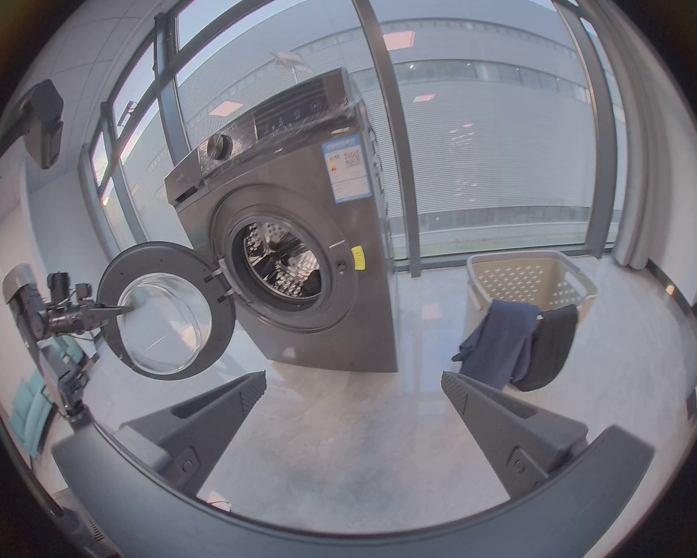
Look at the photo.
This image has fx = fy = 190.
**Range to the spot at pixel (x=374, y=312)? I need it in centimeters. Digits only.**
47.6

**Estimate, in the real 3D scene, the distance from the spot at pixel (x=329, y=415) to the spot at pixel (x=286, y=327). I need it in centimeters. Digits only.**
33.9

**Quick one: depth of the spot at pixel (x=286, y=327)? I need it in centimeters. Digits only.**
60.9

